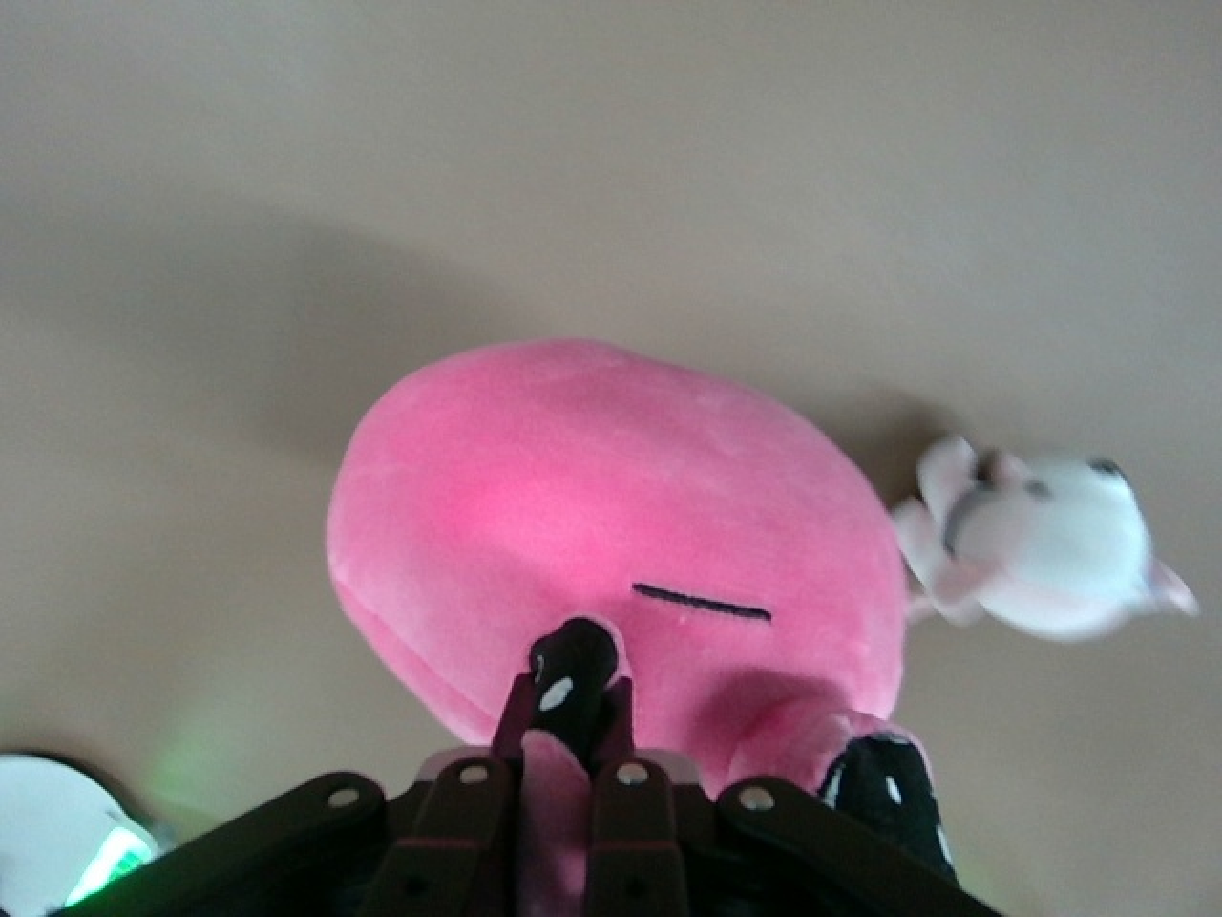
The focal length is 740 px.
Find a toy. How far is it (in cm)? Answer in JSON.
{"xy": [1037, 543], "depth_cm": 42.6}
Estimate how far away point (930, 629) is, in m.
0.629
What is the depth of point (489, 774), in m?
0.119
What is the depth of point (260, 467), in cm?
52.7
